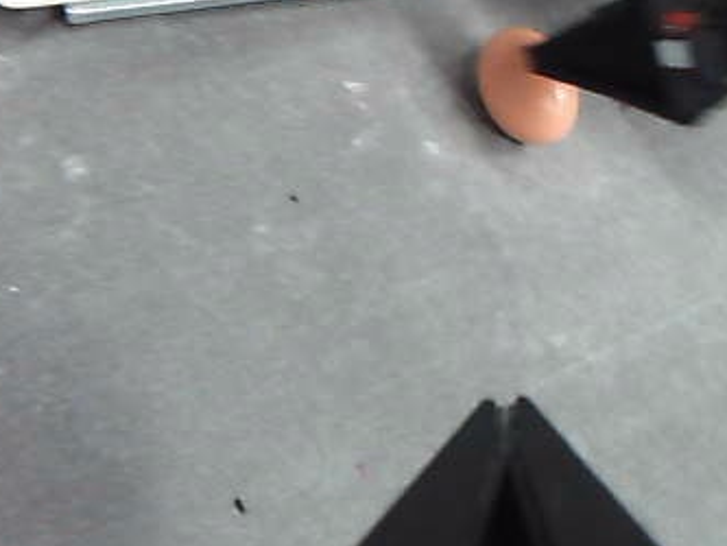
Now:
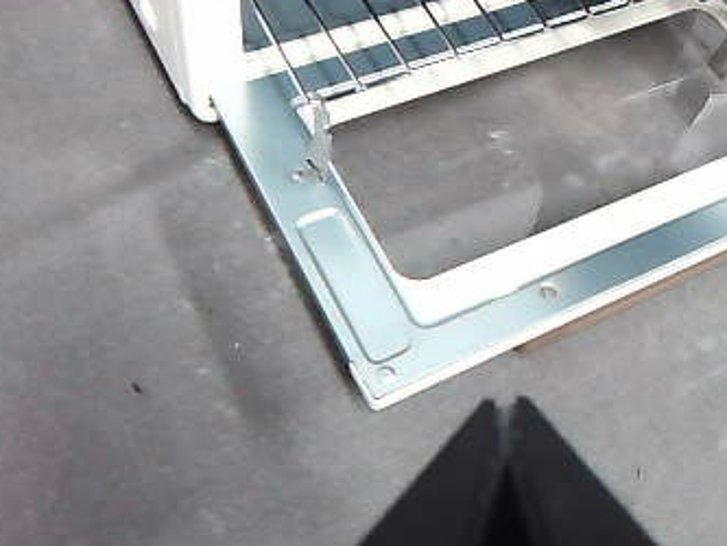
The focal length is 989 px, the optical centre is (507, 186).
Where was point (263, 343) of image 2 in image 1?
[48, 290]
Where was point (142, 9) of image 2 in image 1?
out of view
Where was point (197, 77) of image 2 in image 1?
out of view
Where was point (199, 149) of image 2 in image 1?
out of view
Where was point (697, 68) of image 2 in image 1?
hidden
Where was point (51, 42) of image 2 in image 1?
out of view
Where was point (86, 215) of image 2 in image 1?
out of view
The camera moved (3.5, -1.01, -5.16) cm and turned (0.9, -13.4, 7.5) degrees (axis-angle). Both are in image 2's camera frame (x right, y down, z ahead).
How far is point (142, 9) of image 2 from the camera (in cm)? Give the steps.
In image 1: out of view, so can't triangulate
Estimated depth ≈ 44.4 cm
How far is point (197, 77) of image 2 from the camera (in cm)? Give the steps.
In image 1: out of view, so can't triangulate
Estimated depth ≈ 41.8 cm
